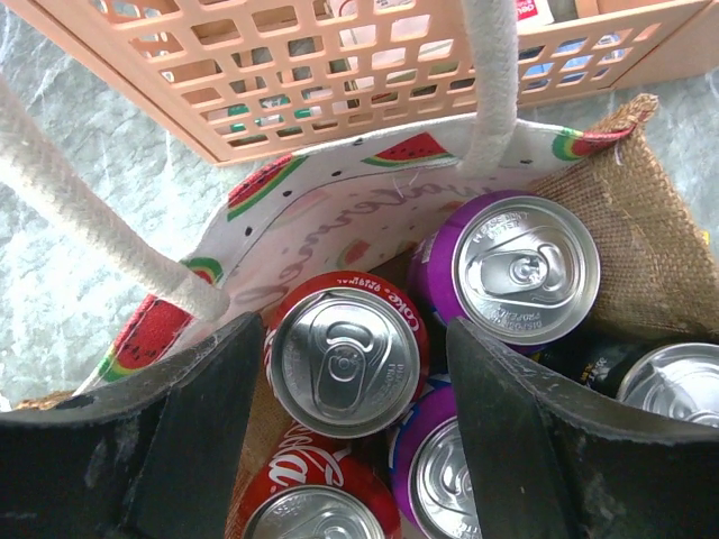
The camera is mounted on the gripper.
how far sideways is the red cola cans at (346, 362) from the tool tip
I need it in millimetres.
5 millimeters left.
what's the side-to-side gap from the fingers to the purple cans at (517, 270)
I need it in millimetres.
55 millimeters right.
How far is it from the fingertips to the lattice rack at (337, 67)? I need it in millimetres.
122 millimeters.
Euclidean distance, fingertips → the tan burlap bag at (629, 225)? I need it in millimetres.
95 millimeters.
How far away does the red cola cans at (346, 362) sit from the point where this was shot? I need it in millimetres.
155 millimeters.
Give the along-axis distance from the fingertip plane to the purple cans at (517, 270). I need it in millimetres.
21 millimeters.
